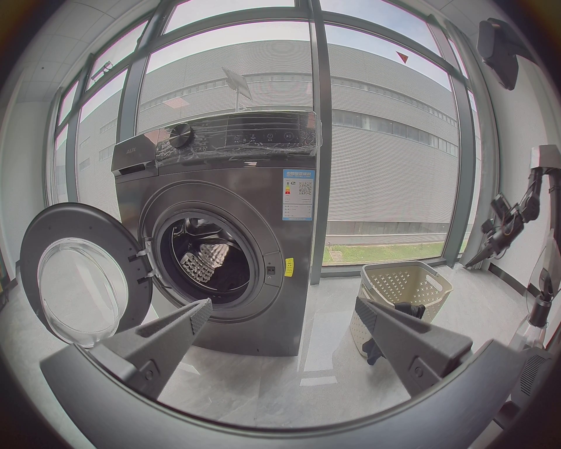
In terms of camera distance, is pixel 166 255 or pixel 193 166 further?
pixel 166 255

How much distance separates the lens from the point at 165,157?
0.28m

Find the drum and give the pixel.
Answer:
[204,260]

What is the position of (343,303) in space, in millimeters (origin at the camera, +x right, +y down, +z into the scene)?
(381, 478, 820)

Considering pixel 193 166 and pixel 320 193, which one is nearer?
pixel 193 166

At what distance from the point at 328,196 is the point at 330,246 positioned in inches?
15.24

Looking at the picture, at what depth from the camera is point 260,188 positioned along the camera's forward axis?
0.31 m

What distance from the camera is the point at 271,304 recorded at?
1.346ft

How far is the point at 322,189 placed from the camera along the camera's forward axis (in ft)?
2.67

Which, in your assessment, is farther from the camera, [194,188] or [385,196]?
[385,196]

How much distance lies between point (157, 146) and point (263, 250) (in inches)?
14.55

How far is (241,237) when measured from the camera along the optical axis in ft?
1.16

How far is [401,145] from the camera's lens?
78.9 cm

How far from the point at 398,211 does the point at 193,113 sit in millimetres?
1578

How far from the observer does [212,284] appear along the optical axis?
502mm

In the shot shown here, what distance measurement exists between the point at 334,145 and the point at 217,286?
932mm

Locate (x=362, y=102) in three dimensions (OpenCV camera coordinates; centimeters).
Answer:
(50.6, -75.4, 71.0)

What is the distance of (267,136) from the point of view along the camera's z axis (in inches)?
10.90
